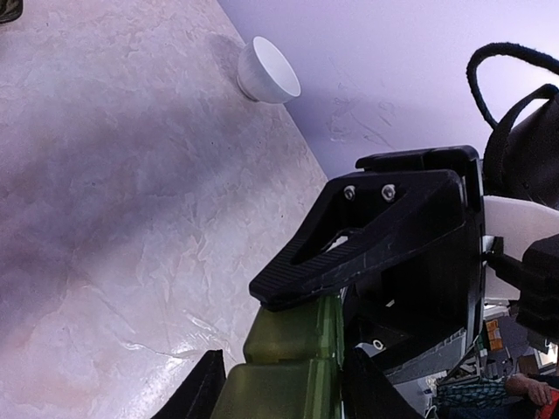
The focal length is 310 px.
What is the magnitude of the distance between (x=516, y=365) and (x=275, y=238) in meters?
3.931

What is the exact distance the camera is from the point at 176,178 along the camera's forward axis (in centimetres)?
29.0

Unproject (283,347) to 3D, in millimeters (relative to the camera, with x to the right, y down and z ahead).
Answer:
(1, 35, 74)

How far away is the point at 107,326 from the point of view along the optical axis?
0.182 meters

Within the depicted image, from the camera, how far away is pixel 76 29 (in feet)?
0.755

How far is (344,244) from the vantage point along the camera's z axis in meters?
0.096

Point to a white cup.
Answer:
(269, 70)

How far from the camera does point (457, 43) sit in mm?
476

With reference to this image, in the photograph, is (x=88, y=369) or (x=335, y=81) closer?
(x=88, y=369)

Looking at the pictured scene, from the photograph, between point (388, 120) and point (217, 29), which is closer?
point (217, 29)

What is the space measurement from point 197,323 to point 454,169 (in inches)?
8.92

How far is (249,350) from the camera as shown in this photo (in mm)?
77

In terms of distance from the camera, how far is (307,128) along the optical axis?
66.6cm

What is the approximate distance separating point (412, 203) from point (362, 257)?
2.6cm

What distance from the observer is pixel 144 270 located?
0.225 metres

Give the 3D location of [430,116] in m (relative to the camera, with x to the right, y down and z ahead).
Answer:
(0.308, -0.193, 0.565)

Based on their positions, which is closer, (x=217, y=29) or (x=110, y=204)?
(x=110, y=204)

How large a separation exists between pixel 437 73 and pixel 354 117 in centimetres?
20.1
